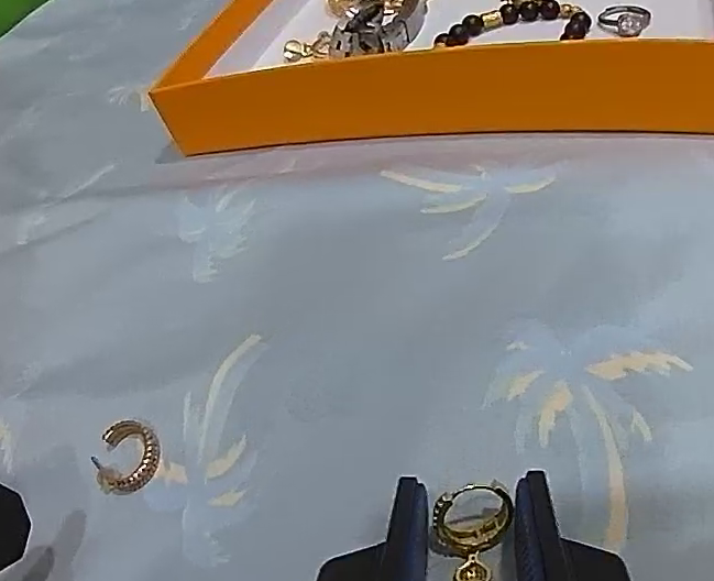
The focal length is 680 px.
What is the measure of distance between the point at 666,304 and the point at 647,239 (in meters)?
0.021

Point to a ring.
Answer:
(625, 20)

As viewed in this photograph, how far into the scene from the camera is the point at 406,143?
8.29 inches

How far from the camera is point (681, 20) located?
0.725 feet

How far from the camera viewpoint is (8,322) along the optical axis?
0.224m

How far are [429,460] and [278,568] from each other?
0.039 meters

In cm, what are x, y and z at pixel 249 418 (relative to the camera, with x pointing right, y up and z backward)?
(-2.6, -3.0, -15.8)

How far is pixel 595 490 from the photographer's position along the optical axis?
4.66 inches

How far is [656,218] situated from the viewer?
0.515 ft

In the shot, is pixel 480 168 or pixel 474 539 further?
pixel 480 168

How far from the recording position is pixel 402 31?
0.259 metres

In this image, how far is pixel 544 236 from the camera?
165 mm

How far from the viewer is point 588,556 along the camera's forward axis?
0.295 feet

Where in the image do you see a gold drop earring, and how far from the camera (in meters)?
(472, 548), 0.119 meters

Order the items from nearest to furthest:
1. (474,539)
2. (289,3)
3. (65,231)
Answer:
(474,539), (65,231), (289,3)

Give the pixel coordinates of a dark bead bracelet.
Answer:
(509, 12)

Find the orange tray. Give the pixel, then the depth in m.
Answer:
(469,107), 0.197 m

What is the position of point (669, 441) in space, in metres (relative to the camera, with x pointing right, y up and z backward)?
(0.060, -0.029, -0.119)

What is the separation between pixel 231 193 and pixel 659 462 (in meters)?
0.158

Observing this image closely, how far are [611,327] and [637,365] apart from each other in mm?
12

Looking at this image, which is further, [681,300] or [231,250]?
[231,250]
